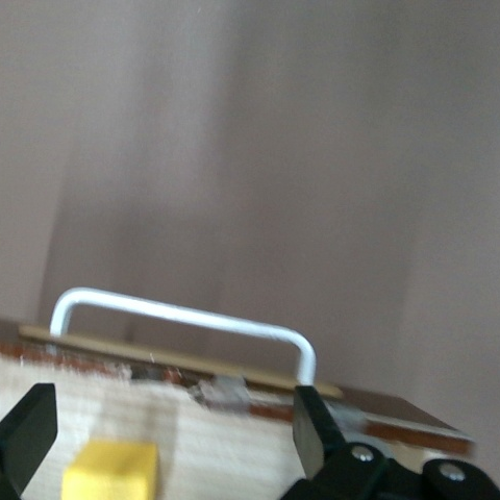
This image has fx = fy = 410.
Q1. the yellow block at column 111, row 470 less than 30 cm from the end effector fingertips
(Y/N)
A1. Y

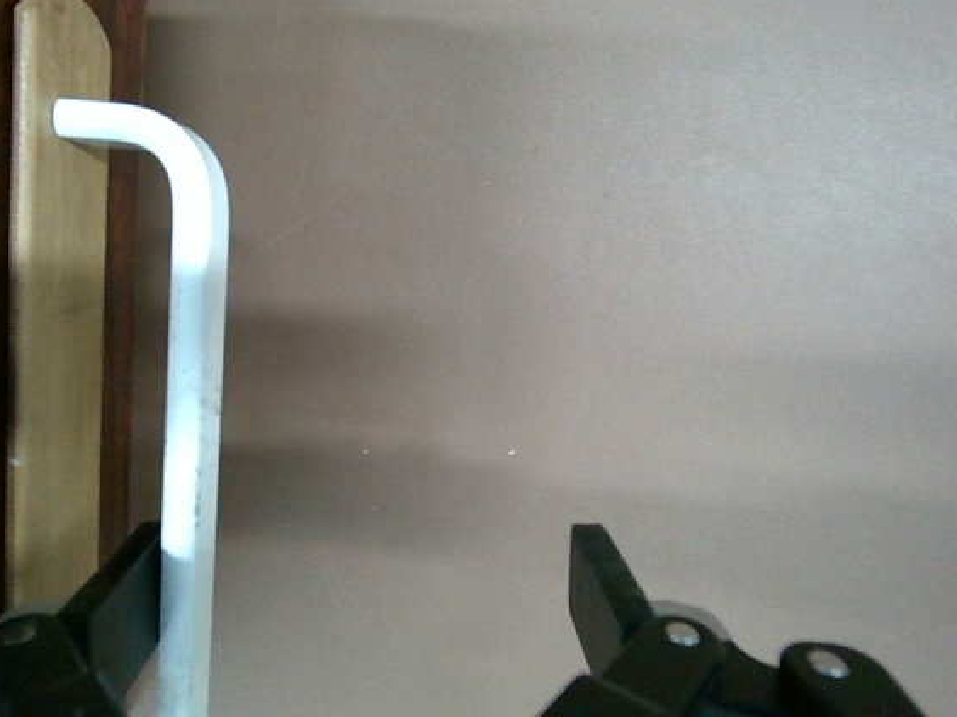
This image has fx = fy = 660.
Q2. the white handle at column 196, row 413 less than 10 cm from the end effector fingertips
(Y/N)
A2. Y

